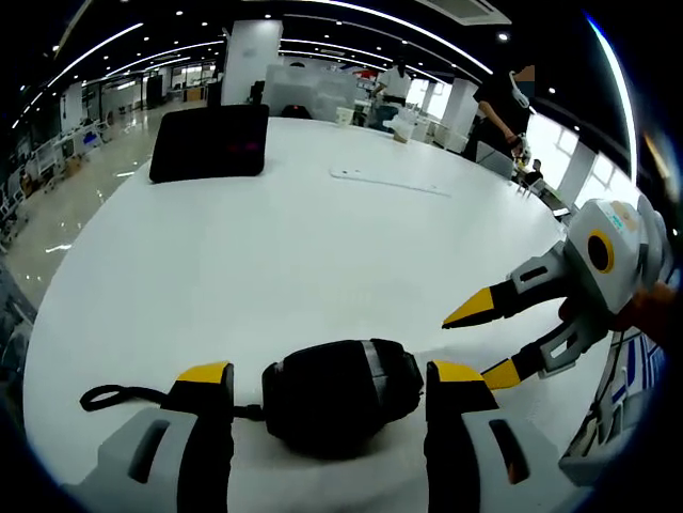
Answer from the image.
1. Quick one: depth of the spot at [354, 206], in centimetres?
That's 34.9 cm.
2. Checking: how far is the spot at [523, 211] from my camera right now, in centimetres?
Depth: 69.3 cm.
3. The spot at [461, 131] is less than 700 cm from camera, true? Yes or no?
Yes.
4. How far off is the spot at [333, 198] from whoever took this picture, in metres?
0.357 m, roughly.
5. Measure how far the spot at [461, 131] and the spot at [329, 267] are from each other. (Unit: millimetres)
Looks like 6269 mm.
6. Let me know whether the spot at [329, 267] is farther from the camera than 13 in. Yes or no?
No.
